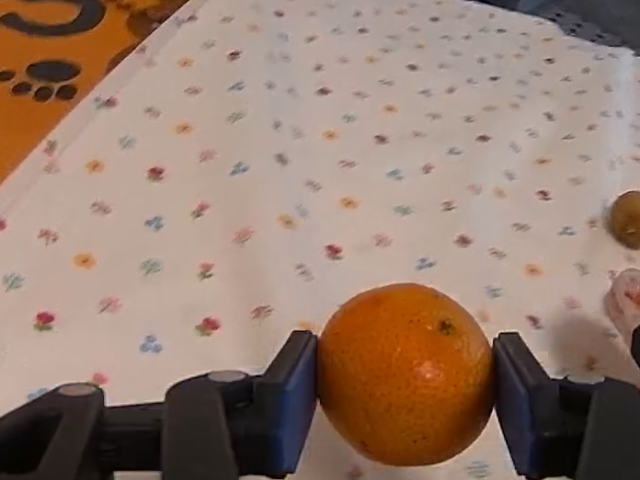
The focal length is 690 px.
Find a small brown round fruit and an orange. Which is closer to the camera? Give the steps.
Small brown round fruit: at (633, 212), depth: about 32.2 cm
Orange: at (403, 358), depth: about 13.3 cm
Comparison: 13.3 < 32.2
Answer: orange
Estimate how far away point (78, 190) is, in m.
0.245
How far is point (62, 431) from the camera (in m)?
0.080
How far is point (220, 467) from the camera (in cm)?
7.6
